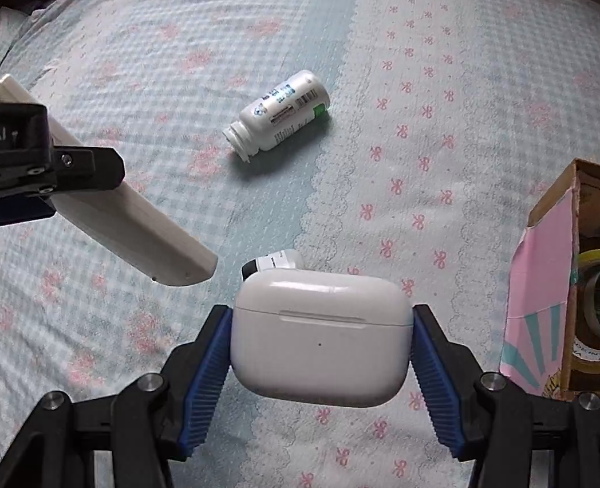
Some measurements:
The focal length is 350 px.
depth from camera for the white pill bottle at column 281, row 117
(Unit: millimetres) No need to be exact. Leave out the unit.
318
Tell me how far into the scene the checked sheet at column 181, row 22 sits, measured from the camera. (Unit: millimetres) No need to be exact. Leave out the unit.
456
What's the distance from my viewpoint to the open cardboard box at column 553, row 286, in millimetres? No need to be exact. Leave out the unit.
197
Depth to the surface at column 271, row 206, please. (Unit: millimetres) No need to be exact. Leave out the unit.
333
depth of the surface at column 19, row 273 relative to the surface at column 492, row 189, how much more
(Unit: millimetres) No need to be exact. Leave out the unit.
61
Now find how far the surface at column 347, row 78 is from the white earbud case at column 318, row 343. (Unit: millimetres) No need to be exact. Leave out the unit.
344
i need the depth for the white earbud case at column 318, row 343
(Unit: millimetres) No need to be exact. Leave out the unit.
101
